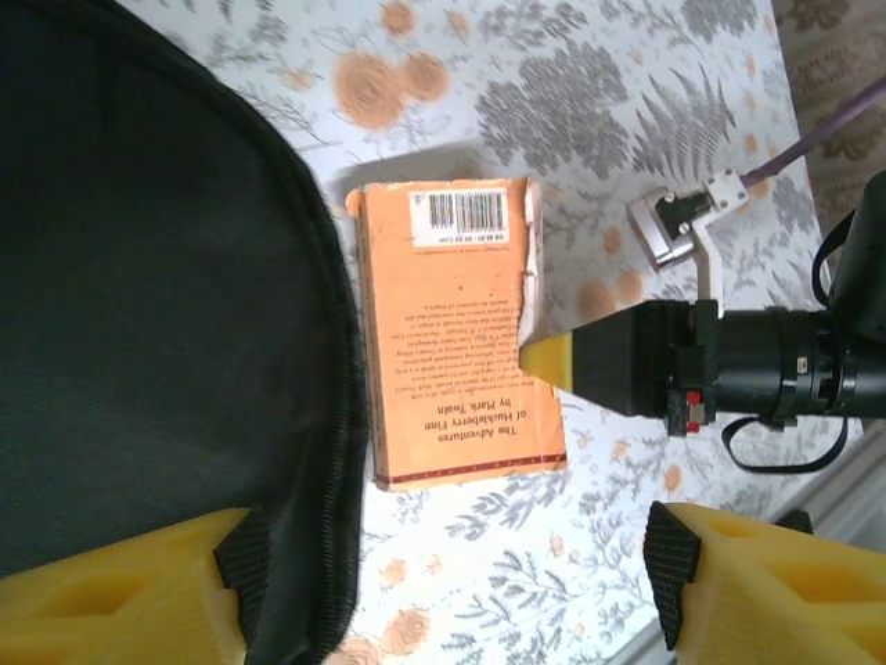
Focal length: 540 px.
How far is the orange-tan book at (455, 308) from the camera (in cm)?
31.1
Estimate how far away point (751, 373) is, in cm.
26.7
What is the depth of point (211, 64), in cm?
28.3
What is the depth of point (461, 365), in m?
0.31
